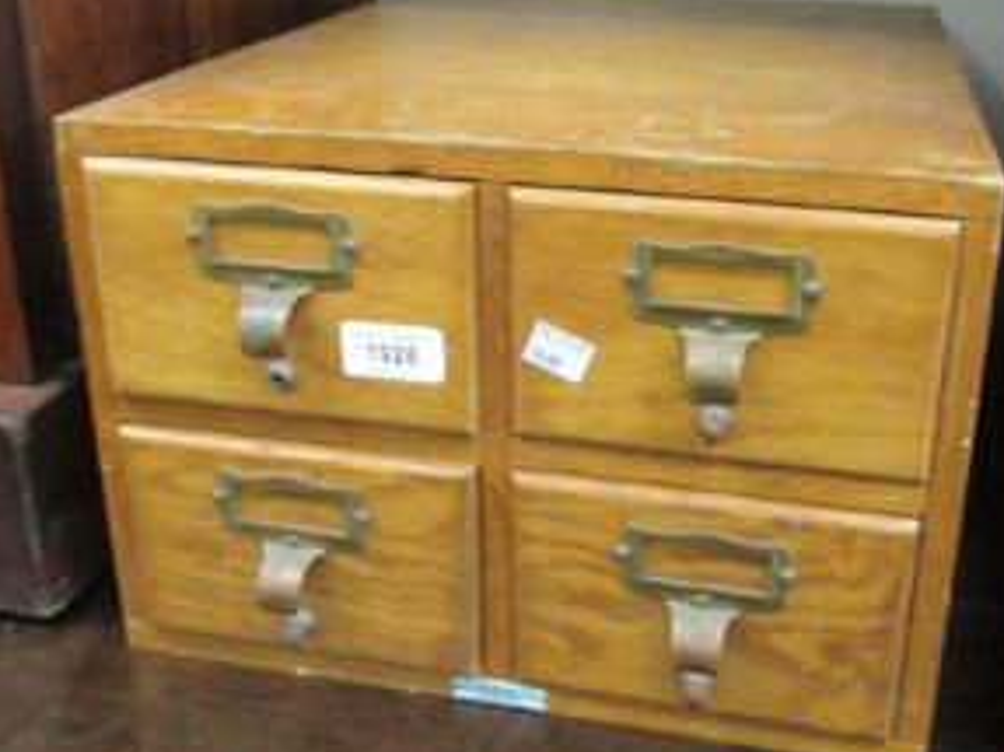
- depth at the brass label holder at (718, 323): 640 mm
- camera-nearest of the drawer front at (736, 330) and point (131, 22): The drawer front at (736, 330)
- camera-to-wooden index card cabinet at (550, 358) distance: 668 mm
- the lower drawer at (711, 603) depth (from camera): 688 mm
